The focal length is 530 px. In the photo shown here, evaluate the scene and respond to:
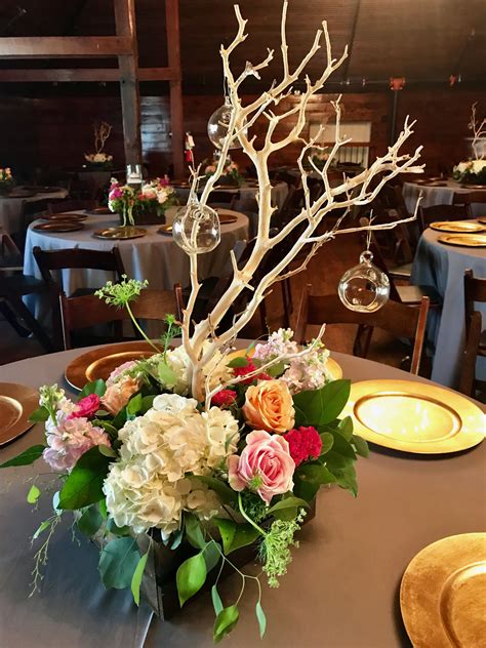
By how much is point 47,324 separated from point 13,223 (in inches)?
82.2

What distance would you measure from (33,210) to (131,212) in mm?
2191

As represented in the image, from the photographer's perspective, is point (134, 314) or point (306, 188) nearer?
point (306, 188)

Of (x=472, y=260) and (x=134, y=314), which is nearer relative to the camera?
(x=134, y=314)

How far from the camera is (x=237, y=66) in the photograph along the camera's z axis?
348 inches

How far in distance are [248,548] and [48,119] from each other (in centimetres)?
1039

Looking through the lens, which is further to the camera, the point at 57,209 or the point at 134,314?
the point at 57,209

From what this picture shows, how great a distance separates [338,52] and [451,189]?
14.9 feet

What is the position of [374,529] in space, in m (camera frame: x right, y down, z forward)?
(0.22, 0.34, 0.88)

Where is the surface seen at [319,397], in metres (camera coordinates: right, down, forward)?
(0.12, 0.11, 0.83)

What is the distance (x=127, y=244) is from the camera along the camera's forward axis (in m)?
3.09

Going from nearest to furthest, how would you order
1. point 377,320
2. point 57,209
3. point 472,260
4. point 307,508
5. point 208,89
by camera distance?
1. point 307,508
2. point 377,320
3. point 472,260
4. point 57,209
5. point 208,89

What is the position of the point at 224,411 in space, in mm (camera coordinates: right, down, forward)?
(-27, 124, 753)

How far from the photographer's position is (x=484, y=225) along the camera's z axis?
11.9 feet

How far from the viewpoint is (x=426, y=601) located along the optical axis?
2.39 ft

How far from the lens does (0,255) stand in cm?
409

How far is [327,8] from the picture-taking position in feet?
25.2

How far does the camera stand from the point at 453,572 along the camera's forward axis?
77 centimetres

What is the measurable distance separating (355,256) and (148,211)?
3302mm

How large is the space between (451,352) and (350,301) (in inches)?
70.3

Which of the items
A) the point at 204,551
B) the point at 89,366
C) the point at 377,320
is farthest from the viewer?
the point at 377,320

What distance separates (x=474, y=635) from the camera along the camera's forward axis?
0.69 m

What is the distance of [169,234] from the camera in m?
3.27
